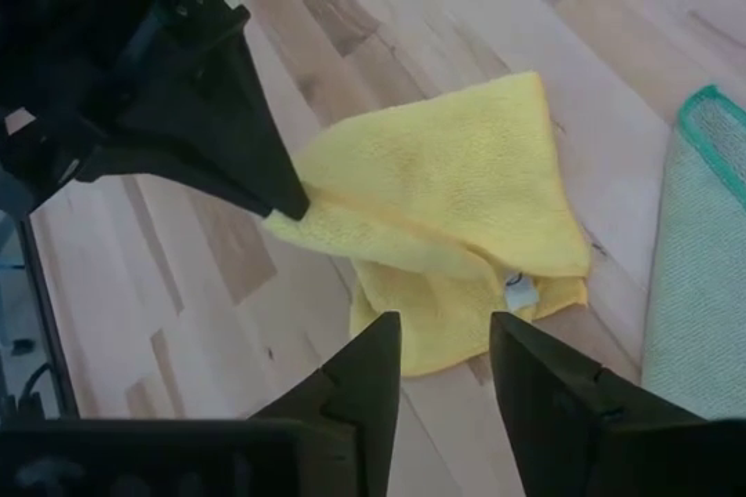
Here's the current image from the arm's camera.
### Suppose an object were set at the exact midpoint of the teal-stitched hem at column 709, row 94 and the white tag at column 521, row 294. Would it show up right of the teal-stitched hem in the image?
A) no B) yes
A

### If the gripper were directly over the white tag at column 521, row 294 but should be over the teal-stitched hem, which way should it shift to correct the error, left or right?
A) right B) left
A

